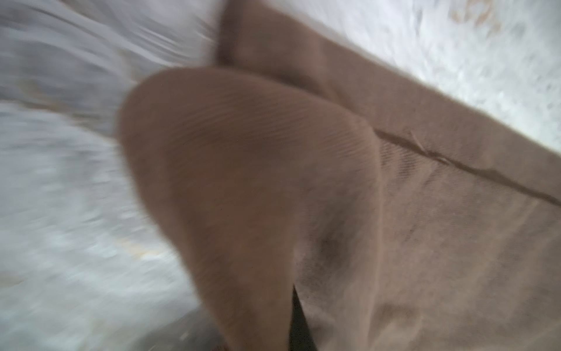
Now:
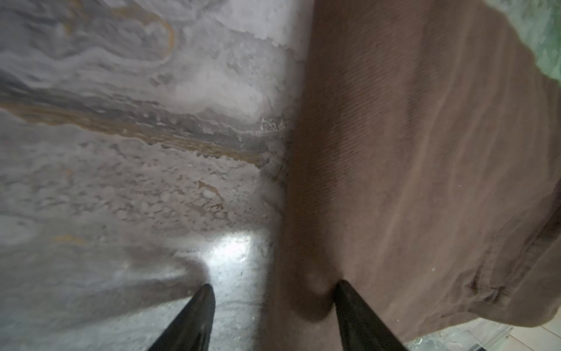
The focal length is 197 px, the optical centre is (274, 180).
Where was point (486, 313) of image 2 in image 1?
out of view
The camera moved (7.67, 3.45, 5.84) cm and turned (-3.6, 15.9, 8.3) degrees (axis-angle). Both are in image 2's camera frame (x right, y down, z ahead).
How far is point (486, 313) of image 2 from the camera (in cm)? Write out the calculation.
In image 1: out of view, so can't triangulate
Depth by eye ≈ 21.7 cm
